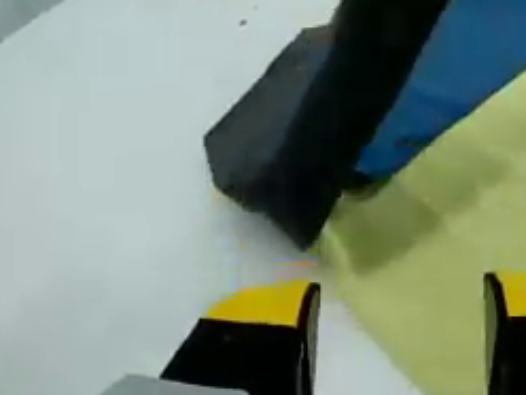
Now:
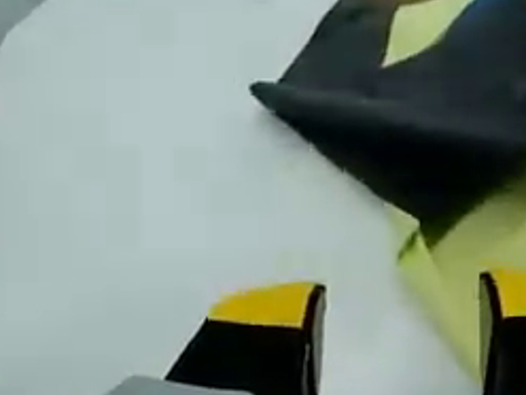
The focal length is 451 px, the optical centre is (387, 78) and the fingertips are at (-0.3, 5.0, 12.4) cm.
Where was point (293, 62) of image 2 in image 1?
[249, 92]
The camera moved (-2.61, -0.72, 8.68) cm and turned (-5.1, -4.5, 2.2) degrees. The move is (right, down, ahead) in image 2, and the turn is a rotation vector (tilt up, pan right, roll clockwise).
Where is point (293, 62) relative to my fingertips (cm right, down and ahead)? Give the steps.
Same point in image 1: (249, 92)
Lens distortion: small
Corrected for the turn = (249, 92) rotated by (5.1, 4.5, -2.2) degrees = (287, 56)
Shift in x = 287 - 293 = -6 px, too small to triangulate
Depth by eye ≈ 31.0 cm
Right of the camera = (x - centre x) * depth / focal length = (293 - 387) * 31.0 / 451 = -6.5 cm
Down from the camera = (y - centre y) * depth / focal length = (62 - 78) * 31.0 / 451 = -1.1 cm
Offset = (right, down, depth) - fingertips = (-6.5, -1.1, 31.0) - (-0.3, 5.0, 12.4) = (-6.2, -6.1, 18.6) cm
Would the fingertips close on that exact spot? no
